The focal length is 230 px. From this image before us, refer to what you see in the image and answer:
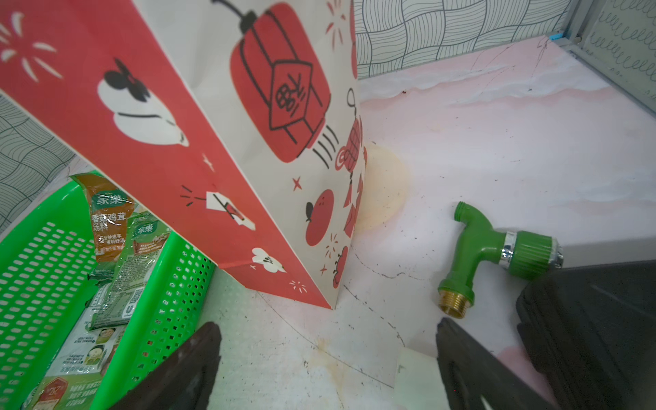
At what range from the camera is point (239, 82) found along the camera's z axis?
8.6 centimetres

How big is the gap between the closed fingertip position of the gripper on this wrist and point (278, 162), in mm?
77

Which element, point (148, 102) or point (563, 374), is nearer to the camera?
point (148, 102)

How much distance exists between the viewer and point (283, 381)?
0.672ft

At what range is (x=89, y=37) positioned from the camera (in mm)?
70

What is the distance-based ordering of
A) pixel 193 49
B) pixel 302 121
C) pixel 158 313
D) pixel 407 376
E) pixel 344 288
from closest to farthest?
pixel 193 49
pixel 302 121
pixel 407 376
pixel 158 313
pixel 344 288

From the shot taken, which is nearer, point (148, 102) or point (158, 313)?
point (148, 102)

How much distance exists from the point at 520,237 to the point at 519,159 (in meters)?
0.129

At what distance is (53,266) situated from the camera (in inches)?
11.67

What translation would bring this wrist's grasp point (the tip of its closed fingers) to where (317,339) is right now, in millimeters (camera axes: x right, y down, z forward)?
(-8, 72, 122)

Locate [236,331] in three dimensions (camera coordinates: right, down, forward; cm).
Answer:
(-9.2, 12.9, 24.1)

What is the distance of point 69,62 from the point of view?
0.258ft

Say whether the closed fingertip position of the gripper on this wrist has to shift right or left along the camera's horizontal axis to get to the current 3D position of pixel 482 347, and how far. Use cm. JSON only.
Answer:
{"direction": "right", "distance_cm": 5.1}

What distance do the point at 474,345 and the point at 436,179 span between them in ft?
0.783

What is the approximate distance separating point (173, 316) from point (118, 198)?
0.744 feet

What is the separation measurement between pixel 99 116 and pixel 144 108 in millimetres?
28

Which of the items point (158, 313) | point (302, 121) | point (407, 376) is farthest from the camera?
point (158, 313)

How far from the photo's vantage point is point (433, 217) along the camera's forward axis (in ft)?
0.846

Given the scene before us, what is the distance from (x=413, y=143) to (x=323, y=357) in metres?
0.276

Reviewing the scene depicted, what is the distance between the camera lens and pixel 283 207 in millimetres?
129

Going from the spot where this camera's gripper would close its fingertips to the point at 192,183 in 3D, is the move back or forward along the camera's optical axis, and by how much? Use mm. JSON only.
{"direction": "forward", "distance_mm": 22}

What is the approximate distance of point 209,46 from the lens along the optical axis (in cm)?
7.3

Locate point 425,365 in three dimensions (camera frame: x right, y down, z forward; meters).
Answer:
(0.070, 0.108, 0.161)

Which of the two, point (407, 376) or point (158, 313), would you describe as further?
point (158, 313)

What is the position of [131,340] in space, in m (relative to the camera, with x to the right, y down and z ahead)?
(-0.134, 0.091, 0.159)

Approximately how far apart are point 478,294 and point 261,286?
20.6cm

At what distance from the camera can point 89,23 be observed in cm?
6.6
